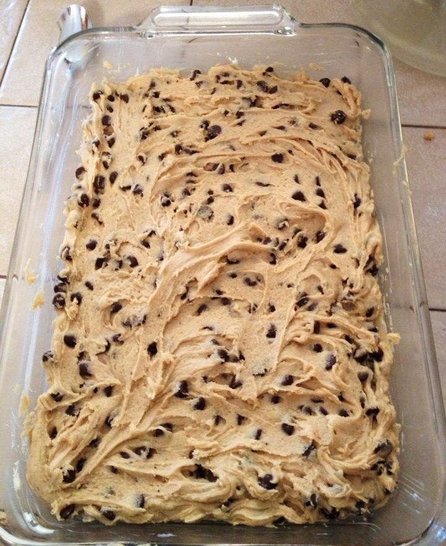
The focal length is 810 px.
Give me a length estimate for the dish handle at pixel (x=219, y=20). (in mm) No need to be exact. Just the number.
112
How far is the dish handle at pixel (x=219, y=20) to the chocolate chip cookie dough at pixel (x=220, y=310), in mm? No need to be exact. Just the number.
216
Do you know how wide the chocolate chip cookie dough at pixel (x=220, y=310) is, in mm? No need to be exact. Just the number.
201
